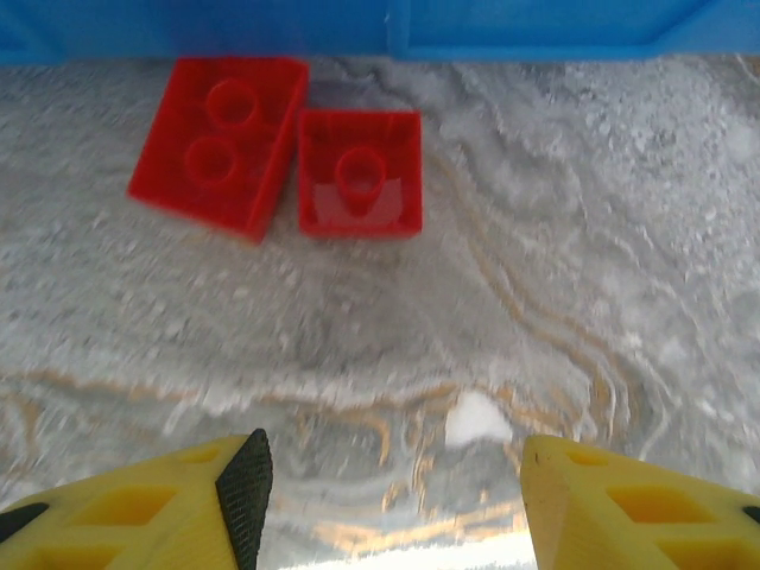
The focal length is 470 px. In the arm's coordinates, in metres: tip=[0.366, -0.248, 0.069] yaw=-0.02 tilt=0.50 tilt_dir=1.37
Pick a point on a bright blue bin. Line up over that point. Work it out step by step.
Bright blue bin: pixel (40, 30)
Where the gripper would land: (376, 407)
Offset right in the image ≈ -0.077 m
Offset up in the image ≈ 0.093 m
Image right, in the arm's axes = (cos(yaw), sin(yaw)) = (cos(-0.02), sin(-0.02)) = (1.000, -0.020)
Image up, in the arm's axes = (-sin(yaw), cos(yaw)) = (0.020, 1.000)
Move = offset right × image right + offset up × image up = -0.077 × (1.000, -0.020) + 0.093 × (0.020, 1.000) = (-0.075, 0.095) m
New position = tip + move = (0.366, -0.248) + (-0.075, 0.095) = (0.291, -0.153) m
Length of the move = √((-0.075)² + 0.095²) = 0.121 m
Lined up to begin with (within 0.02 m)? 0.121 ≥ 0.02, so no
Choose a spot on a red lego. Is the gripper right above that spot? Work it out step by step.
Red lego: pixel (220, 147)
Where the gripper would land: (376, 407)
Offset right in the image ≈ -0.041 m
Offset up in the image ≈ 0.072 m
Image right, in the arm's axes = (cos(yaw), sin(yaw)) = (cos(-0.02), sin(-0.02)) = (1.000, -0.020)
Image up, in the arm's axes = (-sin(yaw), cos(yaw)) = (0.020, 1.000)
Move = offset right × image right + offset up × image up = -0.041 × (1.000, -0.020) + 0.072 × (0.020, 1.000) = (-0.040, 0.073) m
New position = tip + move = (0.366, -0.248) + (-0.040, 0.073) = (0.326, -0.175) m
Length of the move = √((-0.040)² + 0.073²) = 0.083 m
Lined up (within 0.02 m)? 0.083 ≥ 0.02, so no
